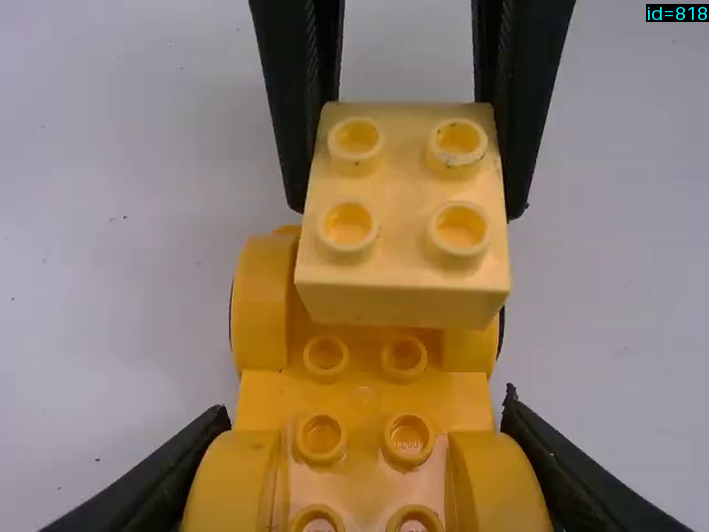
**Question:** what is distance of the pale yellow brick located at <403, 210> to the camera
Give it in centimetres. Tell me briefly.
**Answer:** Roughly 7.0 centimetres from the viewpoint.

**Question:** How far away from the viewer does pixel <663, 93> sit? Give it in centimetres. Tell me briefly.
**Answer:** Pixel <663, 93> sits about 19.6 centimetres away.

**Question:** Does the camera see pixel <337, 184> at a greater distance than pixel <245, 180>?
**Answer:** No

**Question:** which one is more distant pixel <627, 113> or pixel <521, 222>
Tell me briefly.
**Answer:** Pixel <627, 113>.

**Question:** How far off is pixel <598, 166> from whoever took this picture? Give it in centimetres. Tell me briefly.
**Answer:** 16.5 centimetres from the camera.

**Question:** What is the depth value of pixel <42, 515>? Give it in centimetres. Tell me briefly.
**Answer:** Close to 9.4 centimetres.

